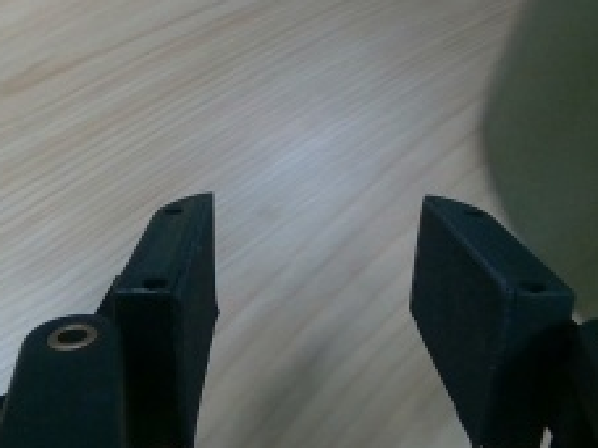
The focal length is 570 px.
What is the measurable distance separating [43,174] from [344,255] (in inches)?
3.55

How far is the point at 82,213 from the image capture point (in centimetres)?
15.7

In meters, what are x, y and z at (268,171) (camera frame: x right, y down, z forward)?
(-0.009, -0.016, 0.171)

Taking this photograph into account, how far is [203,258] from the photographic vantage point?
0.094 metres

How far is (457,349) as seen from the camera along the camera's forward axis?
91mm

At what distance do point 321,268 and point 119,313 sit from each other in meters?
0.089

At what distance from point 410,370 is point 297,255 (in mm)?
42

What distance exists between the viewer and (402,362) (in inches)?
5.81

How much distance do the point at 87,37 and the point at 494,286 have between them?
6.42 inches

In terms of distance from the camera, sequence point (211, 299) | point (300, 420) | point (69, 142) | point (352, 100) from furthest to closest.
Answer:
point (352, 100) > point (69, 142) > point (300, 420) > point (211, 299)

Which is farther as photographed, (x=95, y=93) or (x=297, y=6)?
(x=297, y=6)

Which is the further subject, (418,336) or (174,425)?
(418,336)

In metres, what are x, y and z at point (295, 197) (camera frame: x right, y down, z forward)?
(-0.001, -0.008, 0.167)

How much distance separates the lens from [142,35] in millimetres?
191

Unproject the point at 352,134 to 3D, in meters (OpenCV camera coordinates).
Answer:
(0.017, -0.028, 0.181)

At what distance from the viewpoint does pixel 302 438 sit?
0.136 m

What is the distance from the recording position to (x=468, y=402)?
0.087 meters

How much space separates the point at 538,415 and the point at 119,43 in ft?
0.549

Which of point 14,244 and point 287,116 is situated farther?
point 287,116

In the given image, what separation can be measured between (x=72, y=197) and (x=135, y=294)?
98mm

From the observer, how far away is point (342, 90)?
189 mm

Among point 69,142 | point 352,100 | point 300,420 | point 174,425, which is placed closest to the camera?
point 174,425

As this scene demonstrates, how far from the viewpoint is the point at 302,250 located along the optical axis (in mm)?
159
